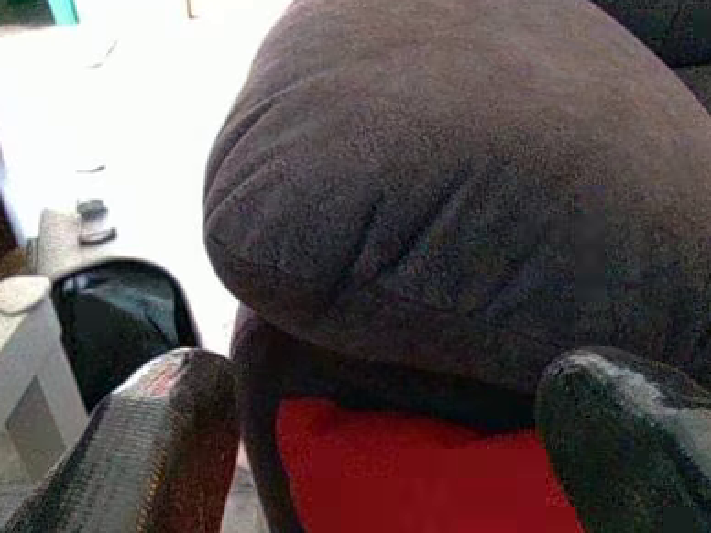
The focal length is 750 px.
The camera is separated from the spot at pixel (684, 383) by 3.3 in.
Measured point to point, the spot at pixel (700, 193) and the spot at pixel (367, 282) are 5.0 in apart.
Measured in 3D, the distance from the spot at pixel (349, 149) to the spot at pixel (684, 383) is 7.6 in.
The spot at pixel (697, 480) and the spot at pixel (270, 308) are 9.1 in apart.
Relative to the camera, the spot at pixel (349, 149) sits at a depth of 10.5 in.
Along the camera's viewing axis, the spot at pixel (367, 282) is 10.6 in out.
